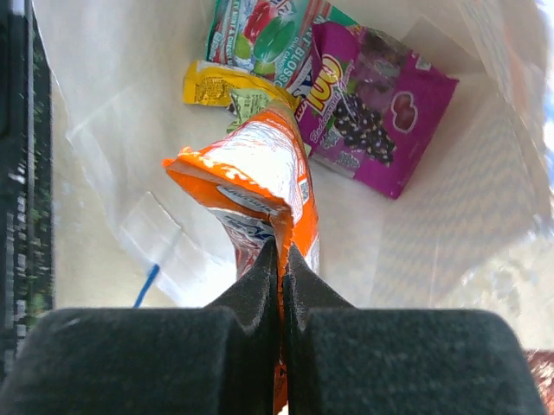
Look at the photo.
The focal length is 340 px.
Could you figure out which of the small yellow packet at (221,86) and the orange packet at (260,173) is farther away? Answer: small yellow packet
Could you figure out which of pixel (113,338) and the teal packet at (269,26) is farther away? Answer: teal packet at (269,26)
Could you figure out which of pixel (199,42) and pixel (21,303) is farther away? Answer: pixel (199,42)
From the camera, how far is the purple packet at (372,113)? Report lengths in cm. Roughly is fine. Just the number. Answer: 32
I want to know how far pixel (92,256) is from the camera. Report lengths in cm. Roughly is fine. Just the number. Answer: 31
